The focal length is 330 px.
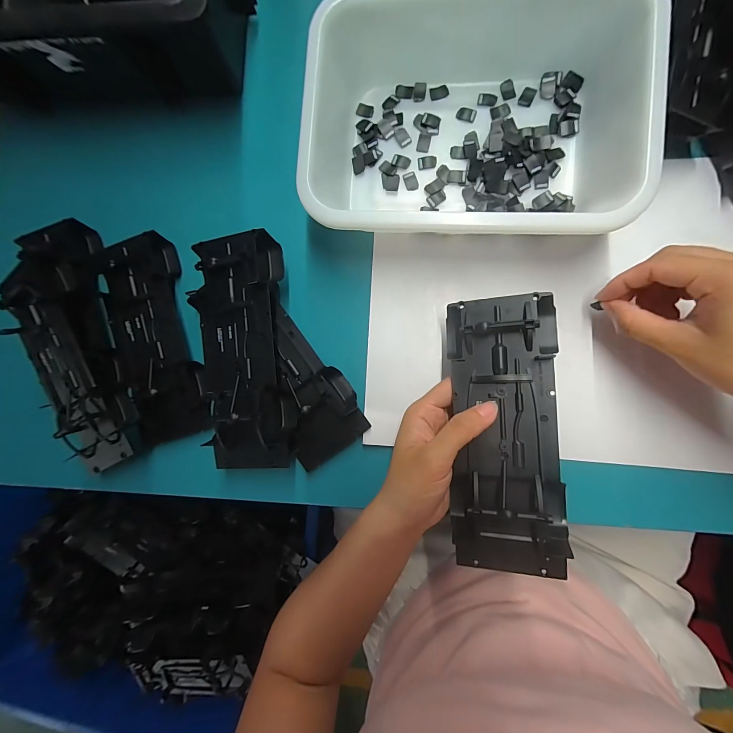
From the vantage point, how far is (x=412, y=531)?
247 millimetres

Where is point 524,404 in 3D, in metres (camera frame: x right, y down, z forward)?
(0.110, 0.026, 0.228)

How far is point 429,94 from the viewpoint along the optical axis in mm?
297

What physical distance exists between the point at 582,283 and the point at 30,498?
2.855ft

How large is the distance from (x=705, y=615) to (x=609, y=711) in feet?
1.356

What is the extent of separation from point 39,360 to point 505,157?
1.484 feet

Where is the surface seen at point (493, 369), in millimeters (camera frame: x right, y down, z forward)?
(92, 2, 237)

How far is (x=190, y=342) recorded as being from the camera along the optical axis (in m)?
0.318

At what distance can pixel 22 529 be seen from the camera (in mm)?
586

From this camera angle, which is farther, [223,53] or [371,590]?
[223,53]

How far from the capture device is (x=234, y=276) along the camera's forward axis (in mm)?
273

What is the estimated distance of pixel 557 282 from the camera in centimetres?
27.9

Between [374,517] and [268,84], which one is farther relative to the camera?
[268,84]

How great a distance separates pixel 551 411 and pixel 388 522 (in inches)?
5.46

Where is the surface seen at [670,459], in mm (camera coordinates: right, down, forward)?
(246, 75, 265)

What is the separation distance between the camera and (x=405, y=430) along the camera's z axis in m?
0.251

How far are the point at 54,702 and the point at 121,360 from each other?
70.0cm

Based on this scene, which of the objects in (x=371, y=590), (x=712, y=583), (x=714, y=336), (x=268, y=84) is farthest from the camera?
(x=712, y=583)

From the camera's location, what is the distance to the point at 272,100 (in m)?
0.331

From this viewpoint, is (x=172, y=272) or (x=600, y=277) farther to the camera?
(x=172, y=272)

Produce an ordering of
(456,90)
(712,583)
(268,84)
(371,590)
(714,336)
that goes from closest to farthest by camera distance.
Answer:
(714,336)
(371,590)
(456,90)
(268,84)
(712,583)

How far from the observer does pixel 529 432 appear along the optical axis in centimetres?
22.6

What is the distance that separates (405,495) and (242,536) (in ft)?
1.218
